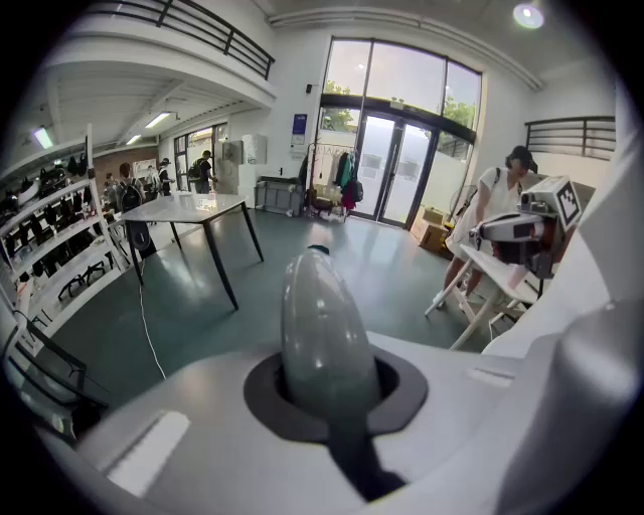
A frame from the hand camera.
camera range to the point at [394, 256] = 2.14 m.
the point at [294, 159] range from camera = 2.93 m.
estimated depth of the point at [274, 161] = 3.04 m.
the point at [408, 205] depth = 3.11 m.
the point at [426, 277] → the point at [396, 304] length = 0.82 m.
